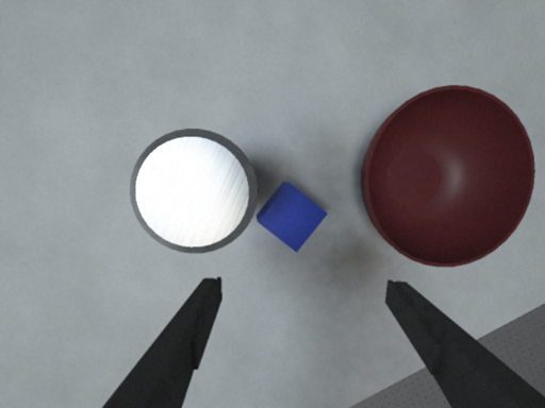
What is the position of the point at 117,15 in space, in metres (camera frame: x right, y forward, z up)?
(-0.125, 0.226, 0.153)

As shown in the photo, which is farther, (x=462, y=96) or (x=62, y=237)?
(x=62, y=237)

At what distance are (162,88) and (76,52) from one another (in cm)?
7.2

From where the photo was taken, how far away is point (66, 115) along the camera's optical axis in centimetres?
23.0

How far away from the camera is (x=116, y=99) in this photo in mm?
232

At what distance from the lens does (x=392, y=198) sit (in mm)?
259

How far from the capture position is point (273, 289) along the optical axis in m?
0.260

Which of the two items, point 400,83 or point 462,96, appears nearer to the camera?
point 462,96

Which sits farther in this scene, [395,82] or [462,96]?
[395,82]

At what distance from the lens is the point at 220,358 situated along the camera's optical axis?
262 mm

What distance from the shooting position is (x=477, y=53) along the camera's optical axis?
25.8 centimetres

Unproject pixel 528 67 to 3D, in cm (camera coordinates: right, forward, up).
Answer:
(24.2, 26.4, 12.9)

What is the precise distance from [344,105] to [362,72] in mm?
33

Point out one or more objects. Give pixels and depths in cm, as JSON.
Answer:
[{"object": "bowl", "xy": [448, 175], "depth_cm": 26.1}, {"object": "can", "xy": [194, 190], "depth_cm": 11.4}, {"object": "block", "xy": [291, 216], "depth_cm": 21.6}]

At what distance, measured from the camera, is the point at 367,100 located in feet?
0.828

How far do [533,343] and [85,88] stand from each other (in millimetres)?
1868

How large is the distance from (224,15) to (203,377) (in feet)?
1.060

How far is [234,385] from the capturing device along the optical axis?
266 mm
